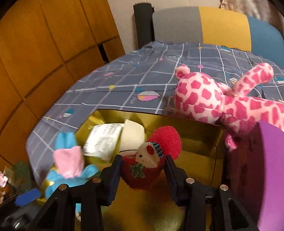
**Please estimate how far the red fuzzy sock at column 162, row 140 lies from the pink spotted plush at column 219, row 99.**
11.1 centimeters

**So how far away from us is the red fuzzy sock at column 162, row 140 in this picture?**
12.2 centimeters

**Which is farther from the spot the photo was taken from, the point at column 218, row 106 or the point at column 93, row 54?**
the point at column 93, row 54

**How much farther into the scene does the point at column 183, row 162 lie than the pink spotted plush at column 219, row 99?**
2.8 centimeters

